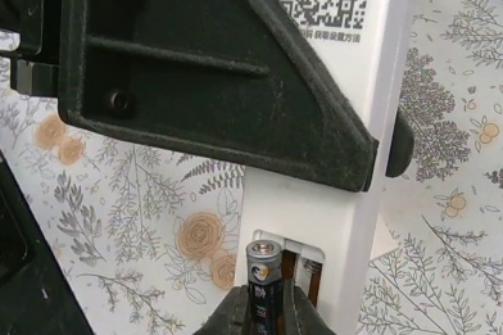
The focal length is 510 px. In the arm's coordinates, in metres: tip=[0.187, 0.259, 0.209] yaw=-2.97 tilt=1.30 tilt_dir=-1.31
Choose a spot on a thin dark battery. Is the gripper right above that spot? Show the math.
Thin dark battery: pixel (263, 252)
Spot straight below the gripper: (266, 297)
Gap right in the image ≈ 0.004 m
Gap up in the image ≈ 0.007 m
Image right, in the arm's axes = (cos(yaw), sin(yaw)) = (cos(-2.97), sin(-2.97)) = (-0.985, -0.171)
Image up, in the arm's axes = (-sin(yaw), cos(yaw)) = (0.171, -0.985)
Move = gap right × image right + gap up × image up = 0.004 × (-0.985, -0.171) + 0.007 × (0.171, -0.985) = (-0.003, -0.008) m
Goal = tip + move = (0.187, 0.259) + (-0.003, -0.008) = (0.184, 0.251) m
Distance to move = √((-0.003)² + (-0.008)²) = 0.009 m
Lined up (within 0.02 m)? 0.009 < 0.02, so yes
